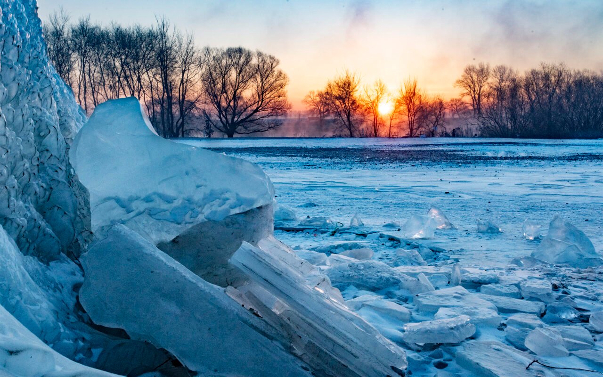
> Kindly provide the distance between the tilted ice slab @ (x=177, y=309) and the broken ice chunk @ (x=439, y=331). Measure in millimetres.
921 millimetres
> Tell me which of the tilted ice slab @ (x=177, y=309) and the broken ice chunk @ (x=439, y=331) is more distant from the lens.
the broken ice chunk
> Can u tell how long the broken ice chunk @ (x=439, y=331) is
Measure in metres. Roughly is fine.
0.24 metres
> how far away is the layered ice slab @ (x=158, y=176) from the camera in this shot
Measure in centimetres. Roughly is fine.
187 centimetres
